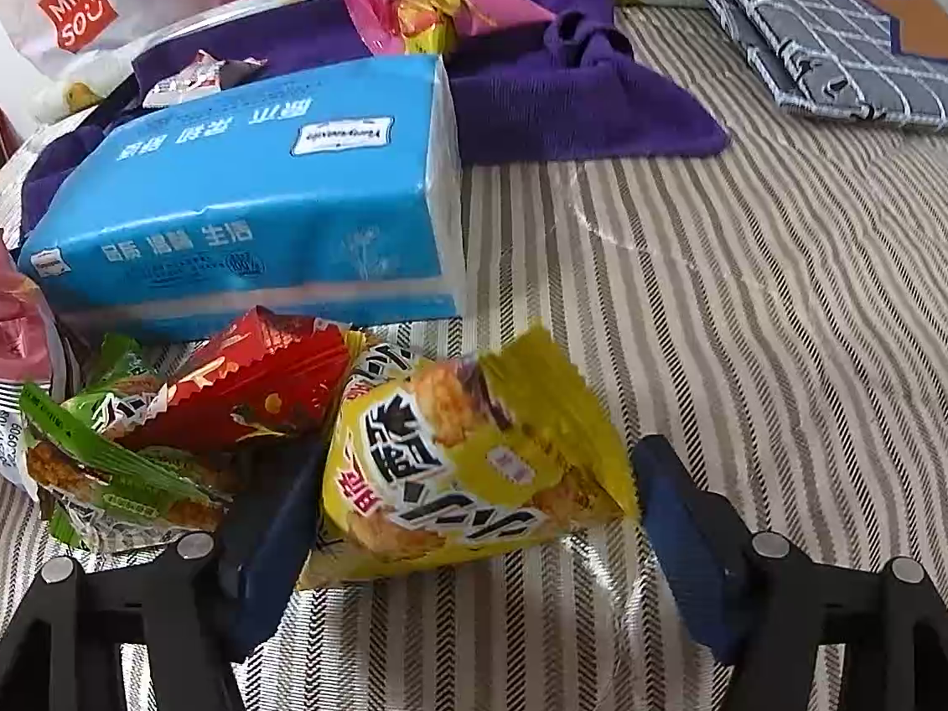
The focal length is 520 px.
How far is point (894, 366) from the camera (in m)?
0.128
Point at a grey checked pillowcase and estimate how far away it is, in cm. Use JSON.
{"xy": [836, 26], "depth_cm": 24.5}
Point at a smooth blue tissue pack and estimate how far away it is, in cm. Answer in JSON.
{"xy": [311, 193], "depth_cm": 12.0}
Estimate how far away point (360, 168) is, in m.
0.122
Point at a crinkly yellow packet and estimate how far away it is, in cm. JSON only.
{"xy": [464, 458], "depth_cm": 8.2}
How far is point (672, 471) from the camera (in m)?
0.093
